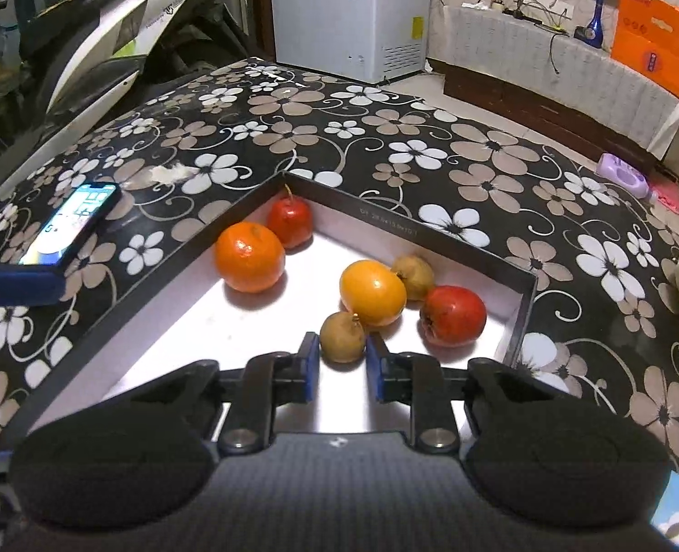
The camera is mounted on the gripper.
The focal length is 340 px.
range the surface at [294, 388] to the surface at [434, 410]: 4.4 cm
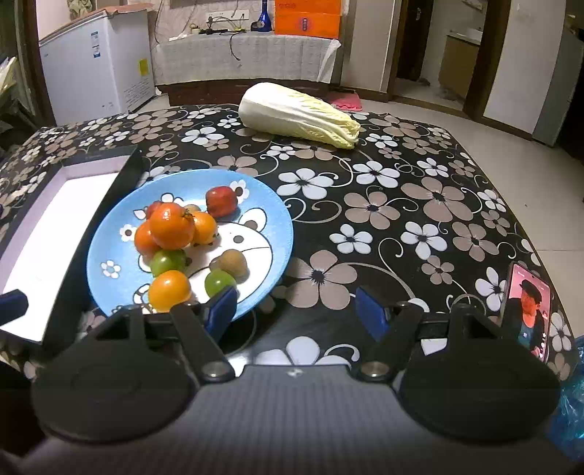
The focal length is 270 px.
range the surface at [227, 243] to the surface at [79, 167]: 32.3 cm
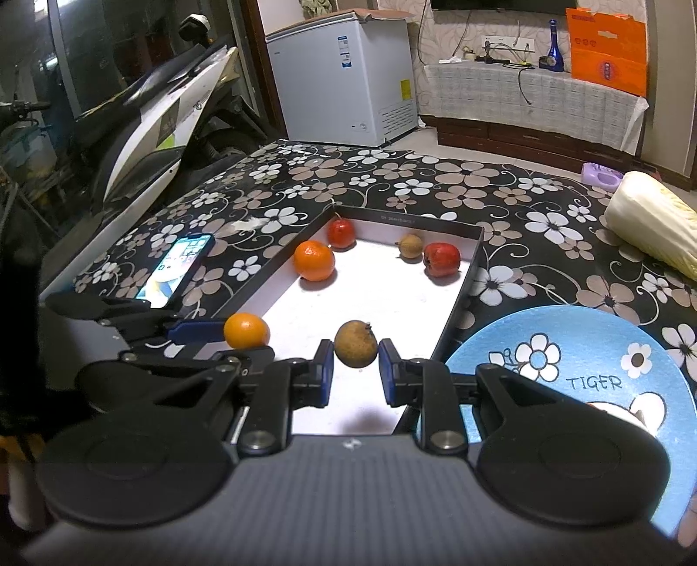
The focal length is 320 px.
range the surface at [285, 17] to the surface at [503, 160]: 185.4 cm
